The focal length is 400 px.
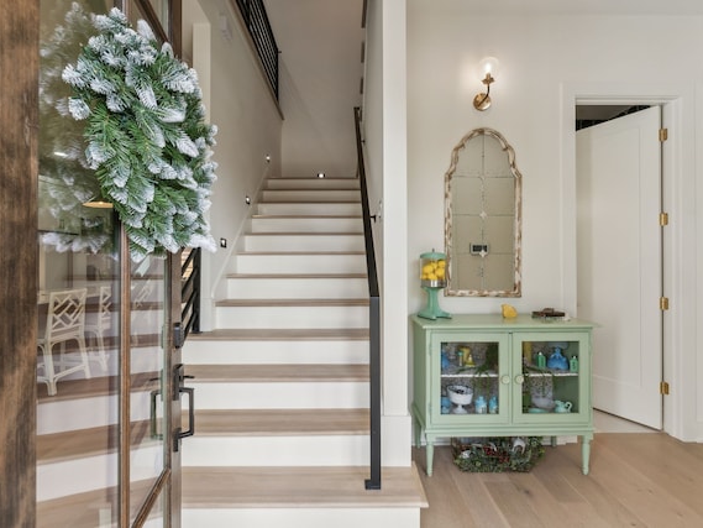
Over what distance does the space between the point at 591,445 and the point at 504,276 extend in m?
1.37

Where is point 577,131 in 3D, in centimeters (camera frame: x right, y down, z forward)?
(200, -117, 354)

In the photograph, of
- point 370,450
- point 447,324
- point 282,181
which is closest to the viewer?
point 370,450

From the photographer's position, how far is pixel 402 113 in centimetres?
221

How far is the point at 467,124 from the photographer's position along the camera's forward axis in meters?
3.04

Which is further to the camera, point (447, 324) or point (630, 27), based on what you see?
point (630, 27)

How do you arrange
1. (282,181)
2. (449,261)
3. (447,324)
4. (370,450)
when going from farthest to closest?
(282,181)
(449,261)
(447,324)
(370,450)

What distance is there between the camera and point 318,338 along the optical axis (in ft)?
8.59

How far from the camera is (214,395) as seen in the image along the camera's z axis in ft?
7.62

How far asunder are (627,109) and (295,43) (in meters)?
4.41

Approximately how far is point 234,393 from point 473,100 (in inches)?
104

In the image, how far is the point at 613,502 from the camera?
226 centimetres

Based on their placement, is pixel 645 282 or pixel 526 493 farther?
pixel 645 282

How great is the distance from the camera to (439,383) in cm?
252

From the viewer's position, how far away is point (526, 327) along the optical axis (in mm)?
2535

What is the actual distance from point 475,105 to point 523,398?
2115 millimetres

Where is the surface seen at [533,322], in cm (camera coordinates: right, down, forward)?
(121, 39, 265)

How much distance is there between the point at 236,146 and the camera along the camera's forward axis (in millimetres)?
3421

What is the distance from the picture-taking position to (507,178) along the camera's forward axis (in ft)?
10.0

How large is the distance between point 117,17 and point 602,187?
3661 millimetres

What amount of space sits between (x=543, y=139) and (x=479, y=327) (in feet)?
5.20

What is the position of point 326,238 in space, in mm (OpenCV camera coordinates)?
(-222, -233, 3595)

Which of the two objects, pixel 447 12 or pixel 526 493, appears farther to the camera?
pixel 447 12
